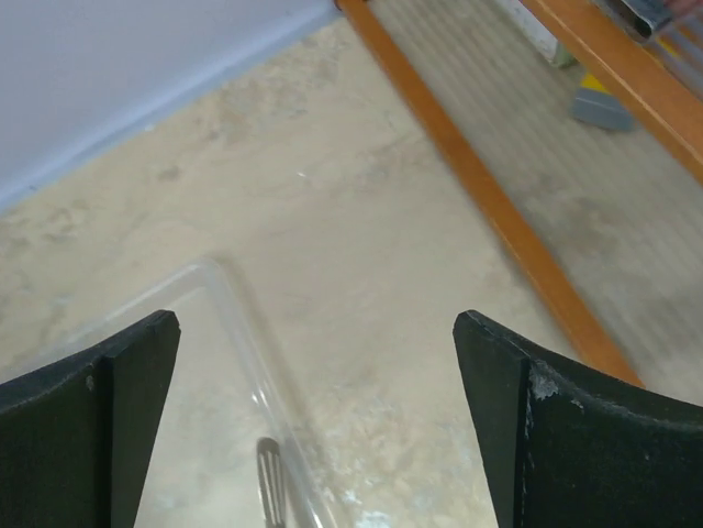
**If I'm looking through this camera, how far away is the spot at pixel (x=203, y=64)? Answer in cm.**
48 cm

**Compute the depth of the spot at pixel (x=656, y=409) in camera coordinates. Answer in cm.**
8 cm

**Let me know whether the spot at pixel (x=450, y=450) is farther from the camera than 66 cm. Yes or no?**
no

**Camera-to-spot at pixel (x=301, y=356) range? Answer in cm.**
36 cm

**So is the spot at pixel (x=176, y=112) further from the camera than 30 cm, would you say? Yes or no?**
yes

